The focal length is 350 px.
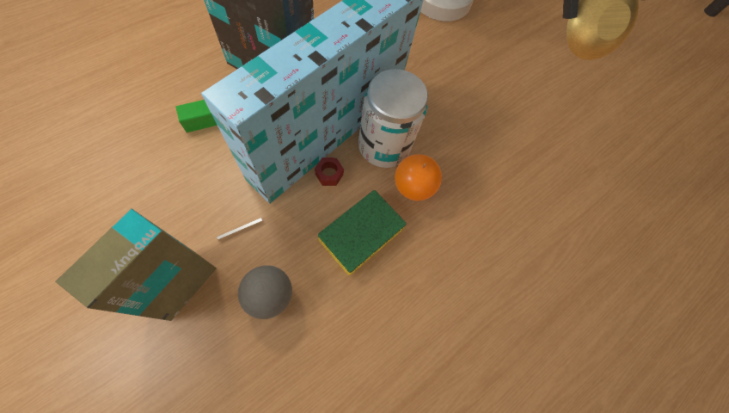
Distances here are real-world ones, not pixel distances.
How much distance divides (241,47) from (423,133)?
0.322 m

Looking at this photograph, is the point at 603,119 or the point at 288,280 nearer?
the point at 288,280

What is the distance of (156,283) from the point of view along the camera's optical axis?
372 millimetres

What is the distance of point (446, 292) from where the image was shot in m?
0.501

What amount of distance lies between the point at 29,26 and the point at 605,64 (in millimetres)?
1060

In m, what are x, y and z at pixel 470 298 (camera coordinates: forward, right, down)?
(0.502, 0.152, 0.131)

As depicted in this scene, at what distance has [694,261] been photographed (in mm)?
555

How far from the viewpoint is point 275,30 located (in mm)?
469

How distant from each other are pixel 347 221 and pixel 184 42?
1.467 ft

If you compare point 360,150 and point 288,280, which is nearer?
point 288,280

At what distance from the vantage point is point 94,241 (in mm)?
484

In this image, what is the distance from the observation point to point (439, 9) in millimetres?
674

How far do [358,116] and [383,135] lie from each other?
0.301 ft

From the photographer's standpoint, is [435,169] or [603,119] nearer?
[435,169]

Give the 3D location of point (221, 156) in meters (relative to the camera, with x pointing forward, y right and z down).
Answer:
(0.548, -0.223, -0.079)

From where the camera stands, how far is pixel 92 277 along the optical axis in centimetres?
30.7

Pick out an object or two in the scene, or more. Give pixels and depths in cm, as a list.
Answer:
- block (195, 116): 53.3 cm
- ball (265, 292): 41.6 cm
- jar (391, 117): 44.5 cm

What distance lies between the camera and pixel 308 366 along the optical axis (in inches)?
17.75
